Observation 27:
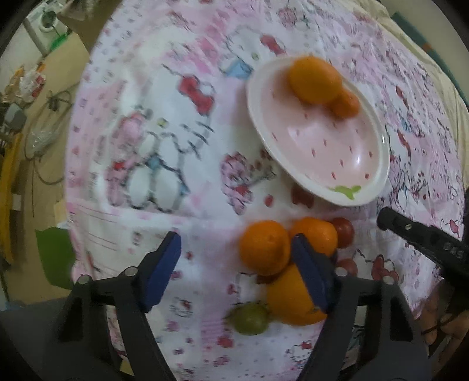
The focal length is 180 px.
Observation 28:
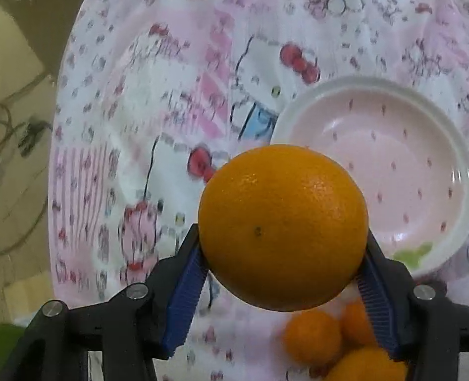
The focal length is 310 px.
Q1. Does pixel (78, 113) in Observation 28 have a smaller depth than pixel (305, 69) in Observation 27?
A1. no

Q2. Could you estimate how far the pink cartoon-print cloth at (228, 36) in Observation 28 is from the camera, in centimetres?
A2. 30.4 cm

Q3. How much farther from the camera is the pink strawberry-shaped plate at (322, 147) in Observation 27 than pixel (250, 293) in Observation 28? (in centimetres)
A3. 8.7 cm

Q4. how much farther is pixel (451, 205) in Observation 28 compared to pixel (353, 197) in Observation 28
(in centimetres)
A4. 13.2 cm

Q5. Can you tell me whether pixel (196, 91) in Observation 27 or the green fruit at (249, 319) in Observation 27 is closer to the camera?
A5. the green fruit at (249, 319) in Observation 27

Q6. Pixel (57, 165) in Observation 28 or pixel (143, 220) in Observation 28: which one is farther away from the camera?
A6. pixel (57, 165) in Observation 28

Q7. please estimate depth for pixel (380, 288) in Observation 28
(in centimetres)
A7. 7.5 cm

